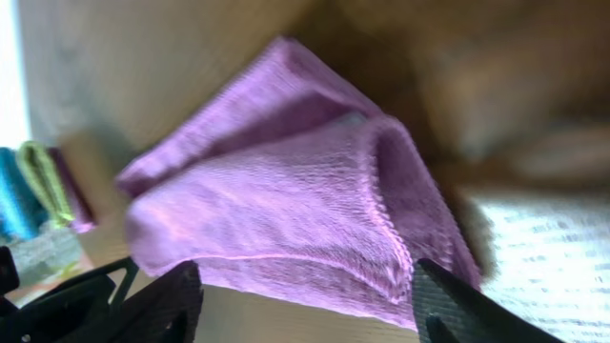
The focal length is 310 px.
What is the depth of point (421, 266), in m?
0.09
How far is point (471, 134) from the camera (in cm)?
9.6
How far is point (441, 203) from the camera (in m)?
0.11
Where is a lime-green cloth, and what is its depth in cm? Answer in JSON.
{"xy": [34, 161], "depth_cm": 49.4}
